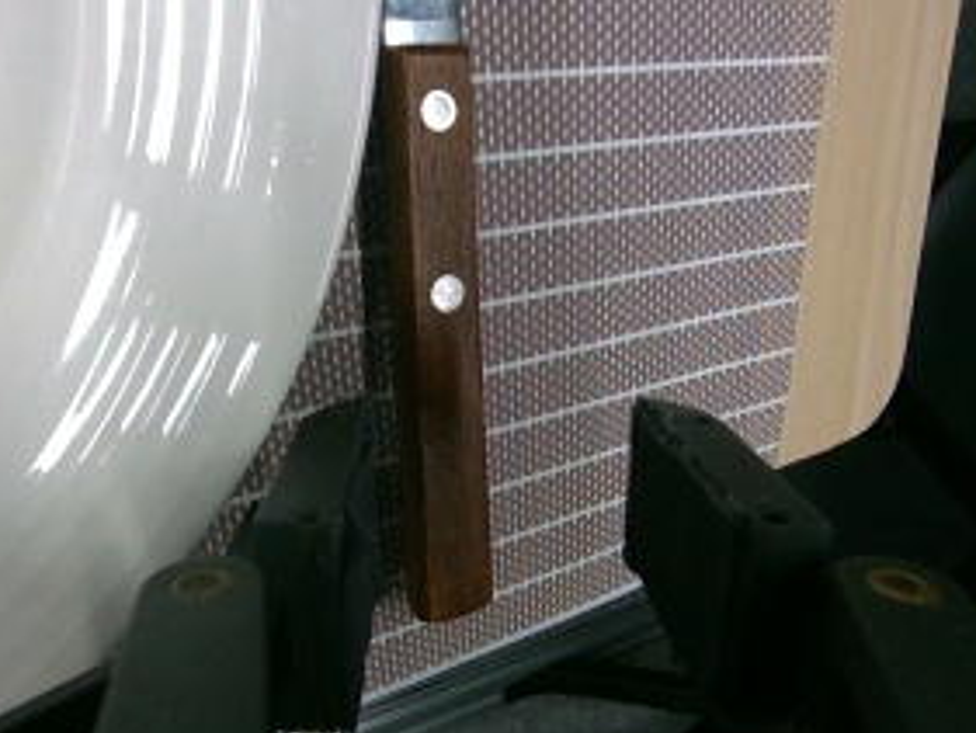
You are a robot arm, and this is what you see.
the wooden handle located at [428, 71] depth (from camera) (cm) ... 11.0
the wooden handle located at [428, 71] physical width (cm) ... 1.3
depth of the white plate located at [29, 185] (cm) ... 7.7
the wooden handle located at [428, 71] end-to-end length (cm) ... 9.5
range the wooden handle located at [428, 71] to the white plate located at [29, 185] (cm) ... 5.9
